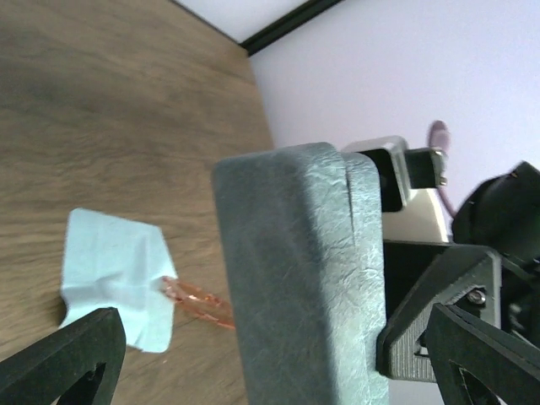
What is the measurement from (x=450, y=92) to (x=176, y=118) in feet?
1.677

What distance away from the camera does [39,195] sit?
0.961 ft

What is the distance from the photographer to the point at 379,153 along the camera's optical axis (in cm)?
19.0

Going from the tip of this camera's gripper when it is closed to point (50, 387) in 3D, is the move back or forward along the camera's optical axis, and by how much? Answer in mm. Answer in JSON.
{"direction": "back", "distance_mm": 30}

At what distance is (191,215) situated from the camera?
45.3 cm

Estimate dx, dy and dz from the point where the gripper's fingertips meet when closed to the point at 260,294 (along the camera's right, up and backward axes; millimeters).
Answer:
(-6, -1, -36)

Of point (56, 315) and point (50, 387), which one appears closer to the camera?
point (50, 387)

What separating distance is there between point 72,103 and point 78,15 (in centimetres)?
12.6

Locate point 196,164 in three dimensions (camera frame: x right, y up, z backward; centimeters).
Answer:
(-11.5, 6.0, -49.3)

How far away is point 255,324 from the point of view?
138 millimetres

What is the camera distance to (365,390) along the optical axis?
0.389 ft

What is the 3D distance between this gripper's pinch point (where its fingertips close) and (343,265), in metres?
0.030

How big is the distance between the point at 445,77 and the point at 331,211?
2.175 ft

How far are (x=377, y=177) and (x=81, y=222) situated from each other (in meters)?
0.303

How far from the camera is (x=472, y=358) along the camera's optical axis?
7.3cm

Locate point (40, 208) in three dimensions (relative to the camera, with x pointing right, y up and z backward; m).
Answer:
(-0.207, -0.003, -0.290)

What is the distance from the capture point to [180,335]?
37.8 cm

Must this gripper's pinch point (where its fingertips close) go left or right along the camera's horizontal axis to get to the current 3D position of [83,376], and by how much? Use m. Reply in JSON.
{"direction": "left", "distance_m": 0.047}

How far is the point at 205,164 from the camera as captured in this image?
20.18 inches

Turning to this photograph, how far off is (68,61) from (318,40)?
551 mm

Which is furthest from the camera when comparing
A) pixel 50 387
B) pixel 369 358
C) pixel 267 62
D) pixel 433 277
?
pixel 267 62

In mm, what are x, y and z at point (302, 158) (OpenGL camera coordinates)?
(9, 15, -102)

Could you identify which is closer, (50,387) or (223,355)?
(50,387)

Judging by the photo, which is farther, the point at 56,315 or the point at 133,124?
the point at 133,124

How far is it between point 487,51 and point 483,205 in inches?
20.31

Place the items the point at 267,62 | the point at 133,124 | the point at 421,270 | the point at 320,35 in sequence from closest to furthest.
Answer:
the point at 421,270 < the point at 133,124 < the point at 320,35 < the point at 267,62

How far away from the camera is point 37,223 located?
285 mm
